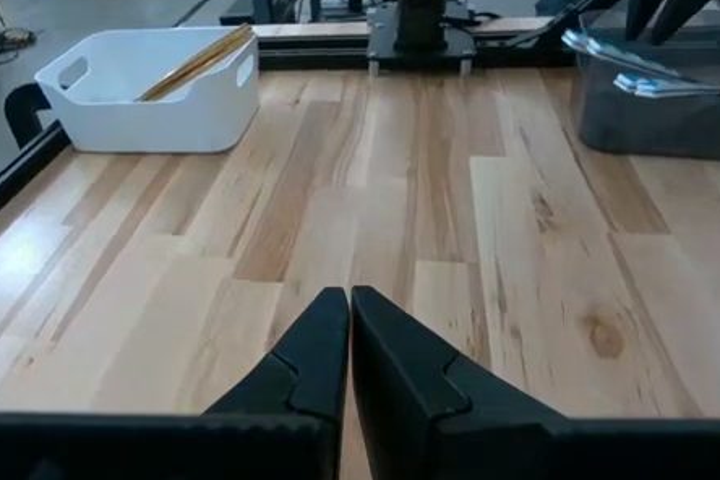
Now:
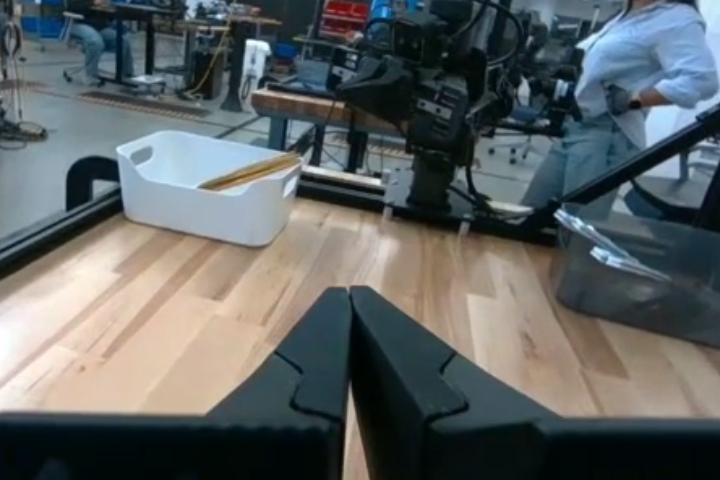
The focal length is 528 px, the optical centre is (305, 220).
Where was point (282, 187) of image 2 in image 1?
[234, 75]
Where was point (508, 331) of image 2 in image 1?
[519, 198]
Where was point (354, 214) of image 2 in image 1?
[335, 79]
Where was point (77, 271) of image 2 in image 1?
[24, 233]
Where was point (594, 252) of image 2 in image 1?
[618, 81]
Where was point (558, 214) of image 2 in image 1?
[568, 38]
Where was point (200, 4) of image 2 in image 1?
out of view
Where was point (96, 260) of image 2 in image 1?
[44, 213]
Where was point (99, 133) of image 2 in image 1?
[88, 22]
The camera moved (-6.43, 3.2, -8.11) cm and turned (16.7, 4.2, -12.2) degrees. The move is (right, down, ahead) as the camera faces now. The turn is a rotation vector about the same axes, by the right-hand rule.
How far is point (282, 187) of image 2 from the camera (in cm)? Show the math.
Match in image 1: (234, 75)
Lens distortion: small
Without the rotation = (234, 75) rotated by (-16.7, -4.2, 12.2) degrees = (213, 215)
Shift in x = 213 - 282 = -69 px
Pixels from centre = 213 - 305 = -92 px
Depth = (focal length * move right - pixels from centre * move ahead) / shift = (528 * (-6.43) - (-92) * (-8.11)) / (-69) = (-3395.04 - 746.12) / (-69) = -4141.16 / (-69) = 60.0 cm
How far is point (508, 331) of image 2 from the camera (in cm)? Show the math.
Match in image 1: (519, 198)
Lens distortion: small
Without the rotation = (519, 198) rotated by (-16.7, -4.2, 12.2) degrees = (467, 395)
Shift in y = 395 - 331 = 64 px
Pixels from centre = 395 - 220 = 175 px
Depth = (focal length * move down - pixels from centre * move ahead) / shift = (528 * 3.2 - 175 * (-8.11)) / 64 = (1689.6 - (-1419.25)) / 64 = 3108.85 / 64 = 48.6 cm
